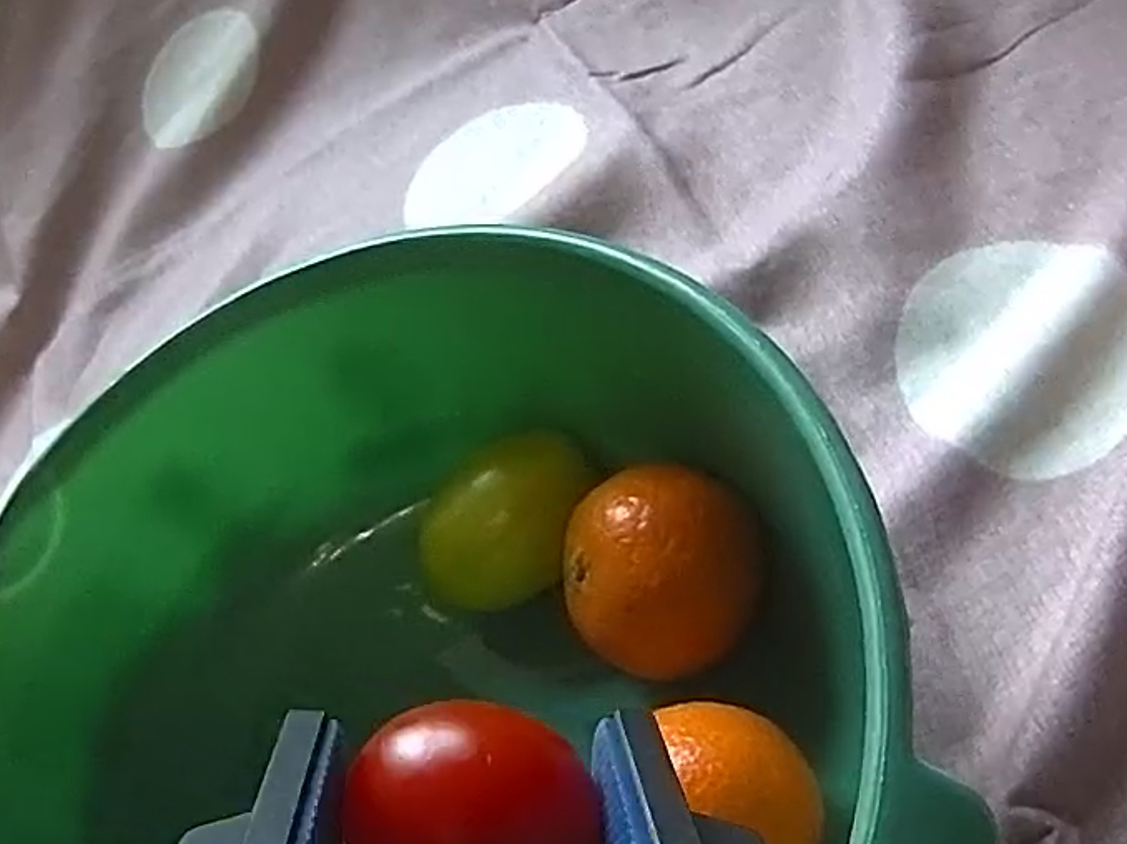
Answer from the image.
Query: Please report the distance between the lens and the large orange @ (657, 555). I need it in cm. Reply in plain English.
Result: The distance from the camera to the large orange @ (657, 555) is 18.6 centimeters.
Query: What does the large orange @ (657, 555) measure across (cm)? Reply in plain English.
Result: Measured across, the large orange @ (657, 555) comes to 3.8 centimeters.
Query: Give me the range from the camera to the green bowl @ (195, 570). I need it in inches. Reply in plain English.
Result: In this image, the depth of the green bowl @ (195, 570) is roughly 10.1 inches.
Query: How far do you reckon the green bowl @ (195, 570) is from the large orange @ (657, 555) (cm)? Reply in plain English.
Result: A string stretched from the green bowl @ (195, 570) to the large orange @ (657, 555) would measure 12.6 centimeters.
